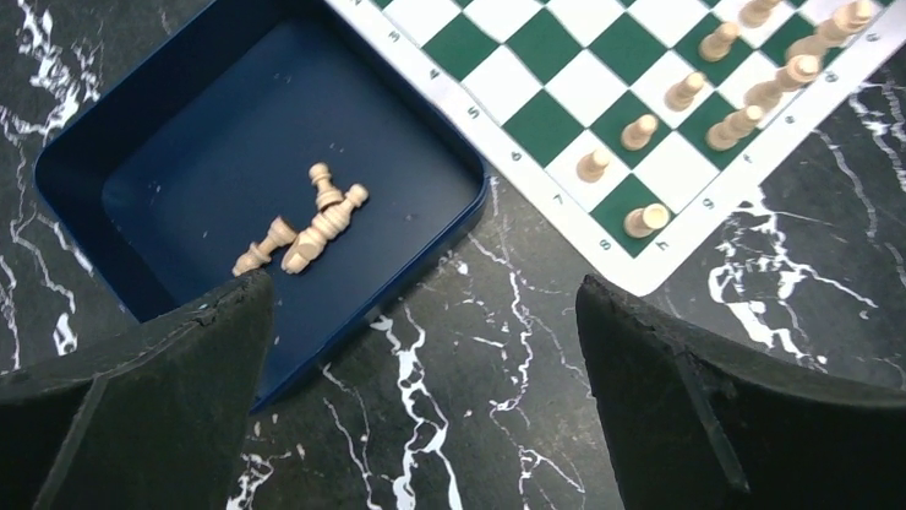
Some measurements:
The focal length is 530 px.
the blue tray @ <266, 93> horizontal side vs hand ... left
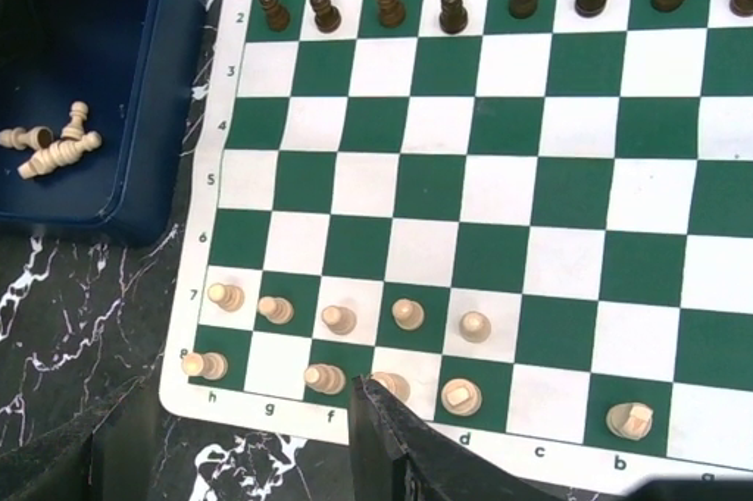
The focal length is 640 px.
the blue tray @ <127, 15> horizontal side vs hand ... left
